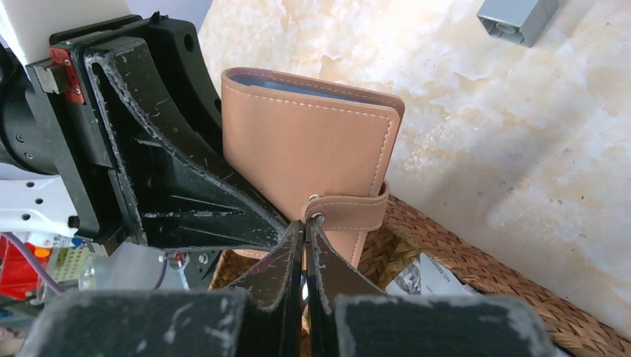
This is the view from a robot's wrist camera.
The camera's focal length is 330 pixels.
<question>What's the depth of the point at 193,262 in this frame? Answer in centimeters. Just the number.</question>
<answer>48.0</answer>
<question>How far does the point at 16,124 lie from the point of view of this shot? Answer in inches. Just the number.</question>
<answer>5.7</answer>
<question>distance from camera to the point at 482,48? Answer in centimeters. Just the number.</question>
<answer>24.7</answer>
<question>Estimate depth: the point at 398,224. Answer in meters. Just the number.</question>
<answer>0.202</answer>
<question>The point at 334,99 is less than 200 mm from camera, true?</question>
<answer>Yes</answer>
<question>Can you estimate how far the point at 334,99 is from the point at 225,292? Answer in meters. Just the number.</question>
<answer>0.101</answer>
